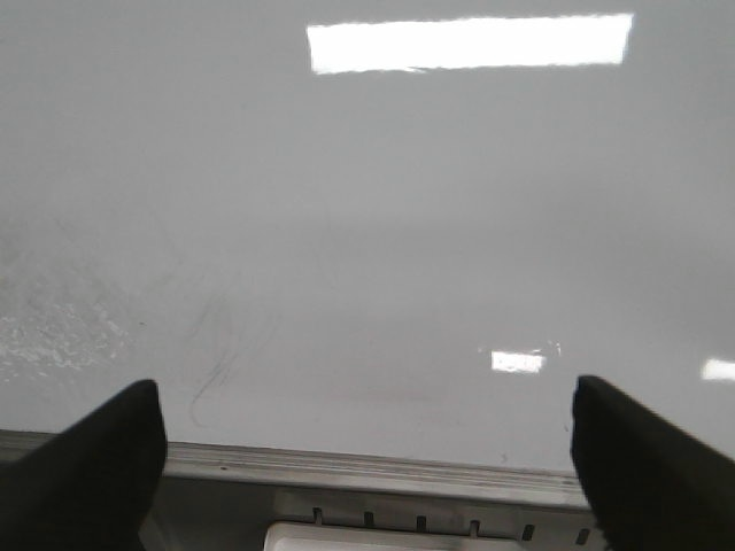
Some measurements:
Pixel x=701, y=491 and pixel x=587, y=109: which one is nearer to the camera?
Options: pixel x=701, y=491 | pixel x=587, y=109
Answer: pixel x=701, y=491
how about pixel x=72, y=294, is it farther than 46 centimetres from the camera
Options: No | Yes
Answer: No
How far from pixel x=592, y=472 is pixel x=309, y=55?
Options: 30 centimetres | 5 centimetres | 9 centimetres | 16 centimetres
Answer: 30 centimetres
Please report the distance between the lens and pixel x=592, y=472.
Options: 7 centimetres | 29 centimetres | 18 centimetres | 11 centimetres
Answer: 11 centimetres
What distance separates pixel x=404, y=312 from pixel x=387, y=177?
Options: 17 centimetres | 4 centimetres | 8 centimetres
Answer: 8 centimetres
Roughly how far is pixel x=72, y=294 from pixel x=587, y=109 in the actual scene?
Options: 18 centimetres | 33 centimetres
Answer: 33 centimetres
Taking 60 centimetres as the threshold, is pixel x=387, y=177 beyond it from the camera?
Options: Yes | No
Answer: No
Depth to pixel x=404, y=312, please.
Options: 11 centimetres | 33 centimetres | 19 centimetres
Answer: 33 centimetres
